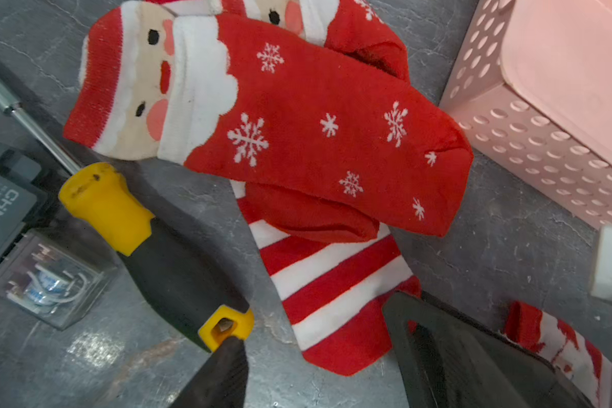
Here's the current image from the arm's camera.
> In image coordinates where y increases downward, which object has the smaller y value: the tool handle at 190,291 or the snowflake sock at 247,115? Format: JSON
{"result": "the snowflake sock"}
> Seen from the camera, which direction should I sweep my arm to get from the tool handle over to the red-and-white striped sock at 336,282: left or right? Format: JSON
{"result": "right"}
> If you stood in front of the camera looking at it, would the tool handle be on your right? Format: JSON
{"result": "yes"}
